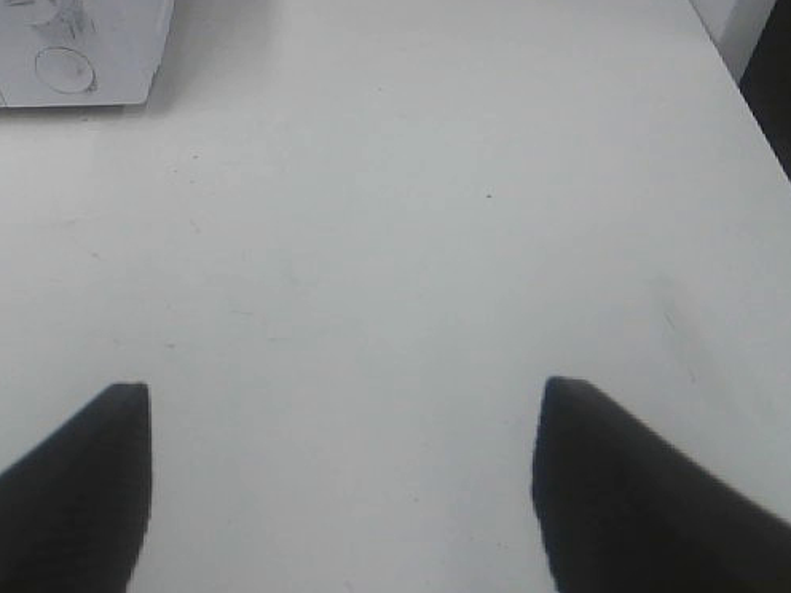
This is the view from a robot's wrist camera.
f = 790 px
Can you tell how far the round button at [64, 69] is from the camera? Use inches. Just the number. 19.7
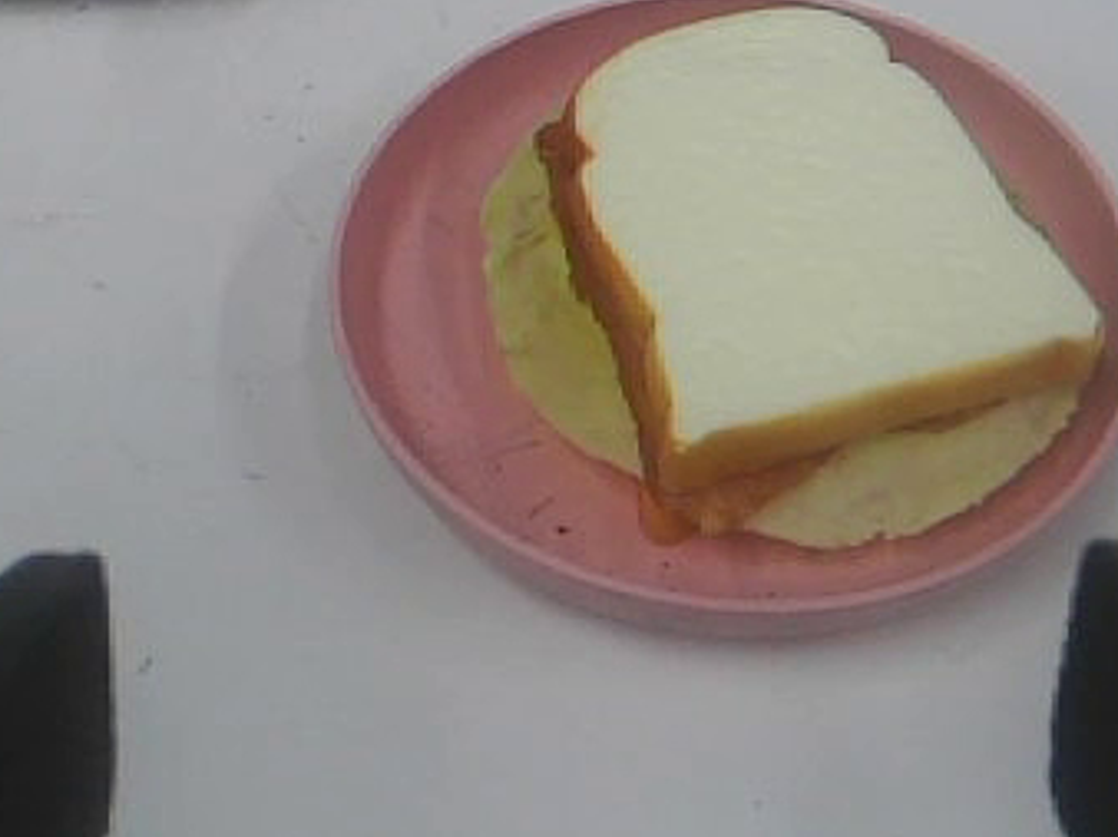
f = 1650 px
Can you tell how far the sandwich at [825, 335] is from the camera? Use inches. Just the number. 15.2
